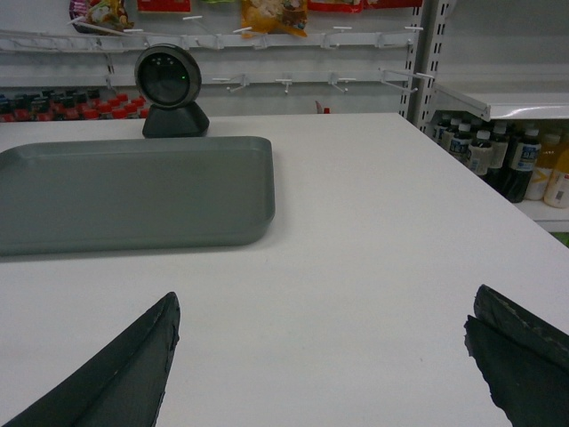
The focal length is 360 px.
Input: Is the surface at (253,326) more remote from the camera than the surface at (70,257)?
Output: no
Input: Is the surface at (302,181) more remote from the camera than the surface at (174,15)?
Output: no
Input: So how far away from us is the surface at (504,186) in this picture? Use metres.
Output: 1.06 metres
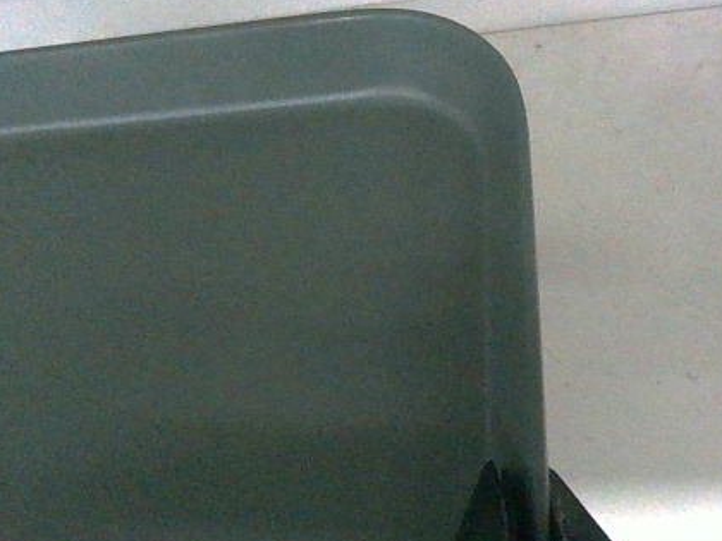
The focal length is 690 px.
Input: Is the surface at (258,64) more remote from the camera than the surface at (621,449)?
Output: no
Input: Is the surface at (575,66) more remote from the camera than the surface at (693,308)?
Output: yes
Input: So how far away from us is the surface at (379,442) in this picture? Use metres.
Output: 0.11 metres
